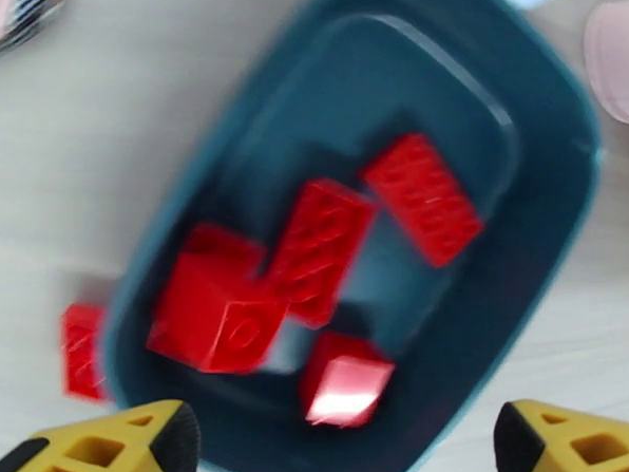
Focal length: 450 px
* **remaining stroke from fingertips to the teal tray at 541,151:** 15 centimetres
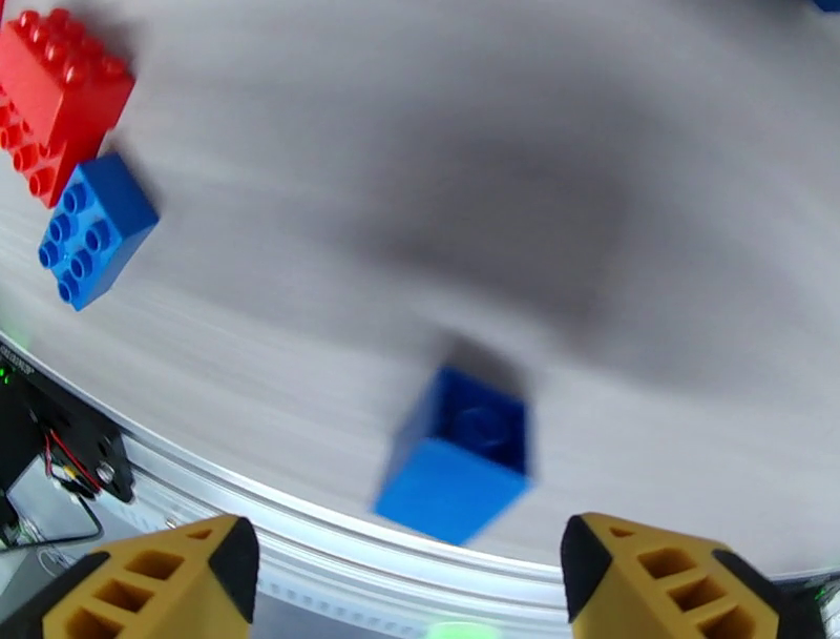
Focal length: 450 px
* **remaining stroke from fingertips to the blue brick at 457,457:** 2 centimetres
